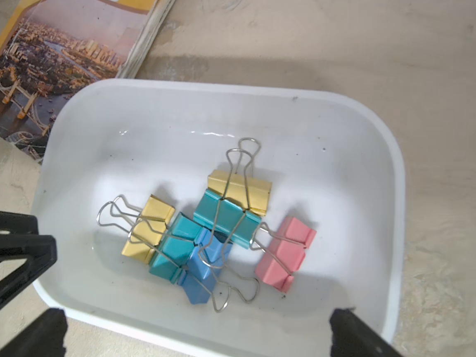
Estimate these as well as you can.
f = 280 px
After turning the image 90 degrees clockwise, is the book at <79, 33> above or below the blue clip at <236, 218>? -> Above
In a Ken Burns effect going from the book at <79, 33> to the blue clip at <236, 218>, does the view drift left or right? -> Right
